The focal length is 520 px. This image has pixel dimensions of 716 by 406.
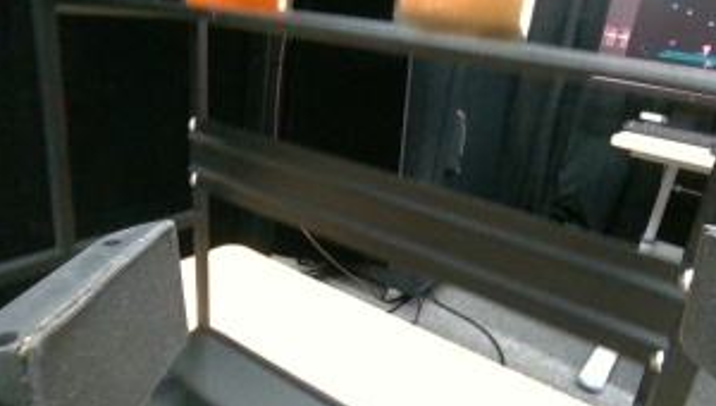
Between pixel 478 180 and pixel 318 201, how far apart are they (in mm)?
2012

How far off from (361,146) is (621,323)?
4.791 feet

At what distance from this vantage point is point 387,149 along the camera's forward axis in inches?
65.91

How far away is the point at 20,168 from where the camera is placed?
3.385 ft

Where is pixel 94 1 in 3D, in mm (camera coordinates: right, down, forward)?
(-159, -122, 320)

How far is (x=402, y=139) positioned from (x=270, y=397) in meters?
1.367

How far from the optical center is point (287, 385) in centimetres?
38.5

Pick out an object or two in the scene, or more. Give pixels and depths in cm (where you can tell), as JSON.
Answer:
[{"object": "lit monitor", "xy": [705, 25], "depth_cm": 173.7}, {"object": "rack", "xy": [454, 44]}]

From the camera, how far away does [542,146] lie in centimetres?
232.1

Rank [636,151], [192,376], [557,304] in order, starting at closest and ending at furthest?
[557,304]
[192,376]
[636,151]

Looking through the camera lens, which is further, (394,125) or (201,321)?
(394,125)

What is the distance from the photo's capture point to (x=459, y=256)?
0.247 metres

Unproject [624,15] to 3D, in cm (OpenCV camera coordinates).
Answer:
(99.1, -69.8, 186.8)

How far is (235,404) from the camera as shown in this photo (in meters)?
0.365

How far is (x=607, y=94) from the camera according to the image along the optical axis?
7.003 feet

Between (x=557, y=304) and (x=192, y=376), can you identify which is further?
(x=192, y=376)

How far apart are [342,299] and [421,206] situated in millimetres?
283

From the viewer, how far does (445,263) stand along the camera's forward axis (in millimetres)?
252
